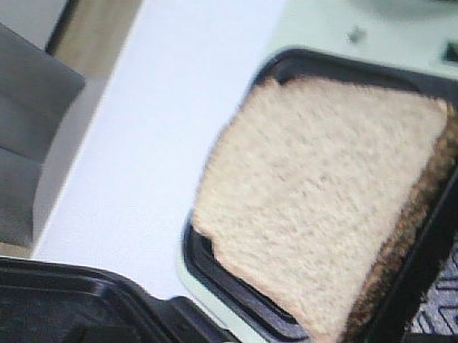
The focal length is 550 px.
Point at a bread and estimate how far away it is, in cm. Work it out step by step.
Pixel: (325, 173)
Endpoints: (261, 293), (369, 87)
Apparent span = sqrt((369 - 261)^2 + (293 - 87)^2) = 233 px
Physical span: about 10.2 cm
Depth = focal length * physical span / apparent span = 550 * 10.2 / 233 = 24.1 cm
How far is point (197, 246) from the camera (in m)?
0.310
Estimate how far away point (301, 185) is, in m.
0.250
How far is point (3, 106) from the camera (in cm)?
129.8
